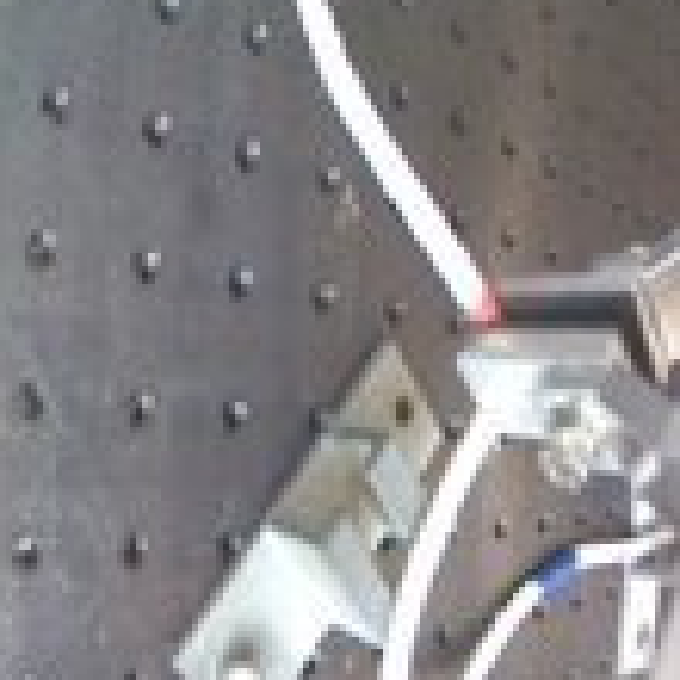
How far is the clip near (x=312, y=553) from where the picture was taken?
About 0.145 m.
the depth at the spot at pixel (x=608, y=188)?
About 0.255 m.
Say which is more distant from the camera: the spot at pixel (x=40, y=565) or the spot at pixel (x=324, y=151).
The spot at pixel (x=324, y=151).
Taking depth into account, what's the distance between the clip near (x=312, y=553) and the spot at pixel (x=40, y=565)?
About 0.061 m.
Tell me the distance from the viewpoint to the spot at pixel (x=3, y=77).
About 0.126 m.
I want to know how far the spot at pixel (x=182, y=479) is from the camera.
About 0.148 m.
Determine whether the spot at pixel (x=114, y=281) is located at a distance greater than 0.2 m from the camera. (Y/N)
N.
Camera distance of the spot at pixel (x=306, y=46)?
About 0.171 m.
